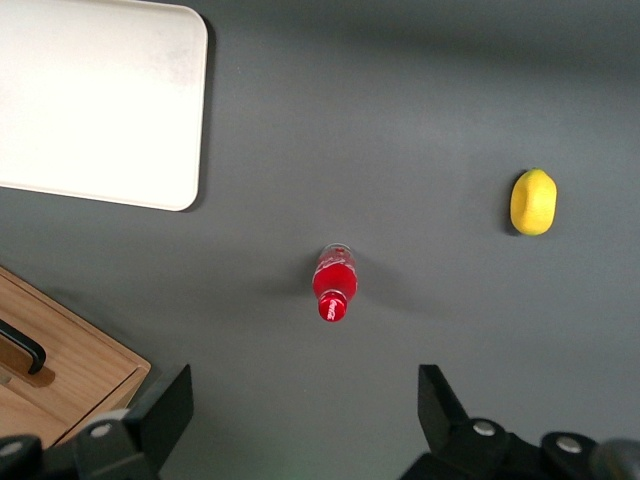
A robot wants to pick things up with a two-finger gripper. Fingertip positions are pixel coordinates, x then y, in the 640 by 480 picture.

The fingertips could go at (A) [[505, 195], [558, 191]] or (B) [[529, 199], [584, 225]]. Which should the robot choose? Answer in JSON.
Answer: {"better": "A", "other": "finger_hits_object"}

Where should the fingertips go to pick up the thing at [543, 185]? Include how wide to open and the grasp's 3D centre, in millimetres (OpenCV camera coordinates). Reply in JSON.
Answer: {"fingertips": [[502, 191], [557, 217]], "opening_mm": 83, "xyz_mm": [273, -47, 510]}

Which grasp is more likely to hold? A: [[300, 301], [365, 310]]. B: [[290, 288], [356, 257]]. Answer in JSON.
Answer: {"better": "A", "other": "misses"}

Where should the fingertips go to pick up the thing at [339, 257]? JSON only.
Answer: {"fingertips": [[300, 310], [367, 284]]}

